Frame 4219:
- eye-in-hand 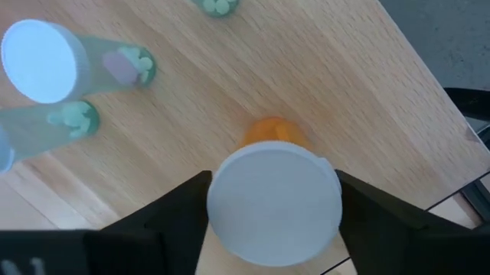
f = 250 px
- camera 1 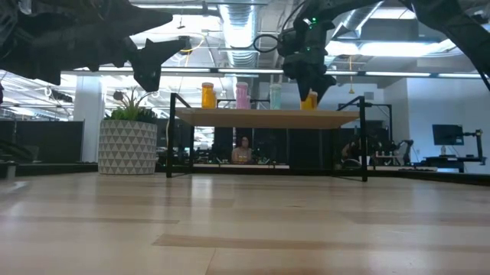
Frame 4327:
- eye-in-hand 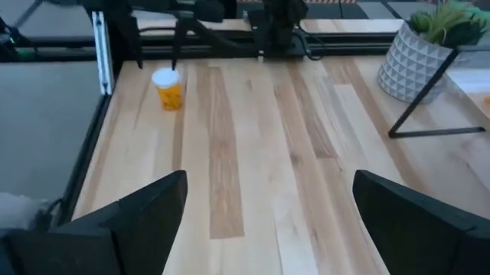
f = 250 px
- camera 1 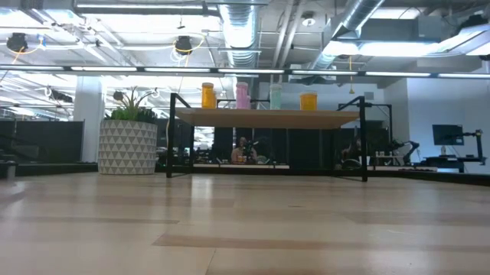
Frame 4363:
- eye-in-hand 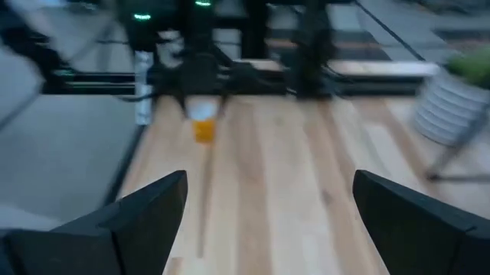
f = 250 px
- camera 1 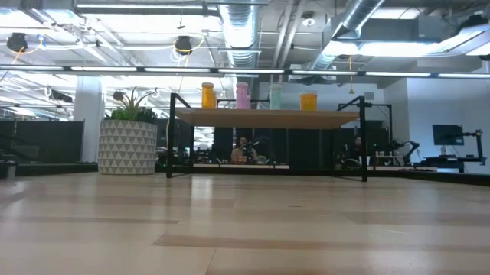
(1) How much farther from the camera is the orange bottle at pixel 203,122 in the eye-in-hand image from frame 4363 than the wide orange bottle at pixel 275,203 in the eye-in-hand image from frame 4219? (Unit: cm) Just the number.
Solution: 37.0
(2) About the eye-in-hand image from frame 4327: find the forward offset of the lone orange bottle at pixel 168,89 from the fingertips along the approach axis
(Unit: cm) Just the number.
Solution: 33.8
